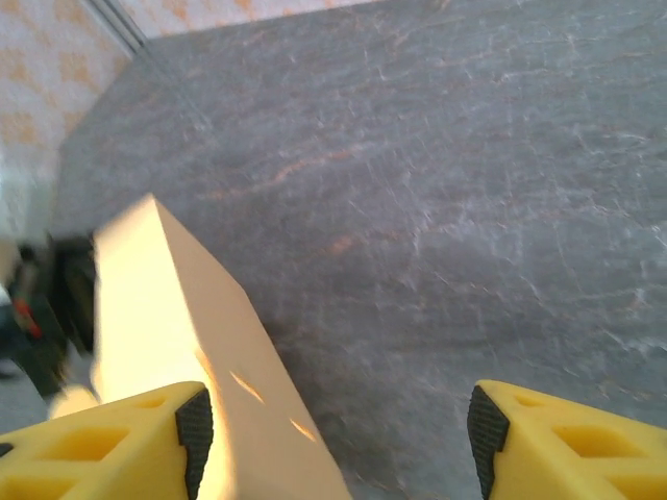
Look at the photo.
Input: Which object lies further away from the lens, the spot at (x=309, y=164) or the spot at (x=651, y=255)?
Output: Looks like the spot at (x=309, y=164).
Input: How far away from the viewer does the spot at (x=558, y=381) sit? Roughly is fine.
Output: 22 centimetres, roughly.
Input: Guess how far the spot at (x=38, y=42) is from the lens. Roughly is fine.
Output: The spot at (x=38, y=42) sits about 64 centimetres away.
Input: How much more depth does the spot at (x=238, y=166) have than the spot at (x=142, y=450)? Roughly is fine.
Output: Something like 36 centimetres.
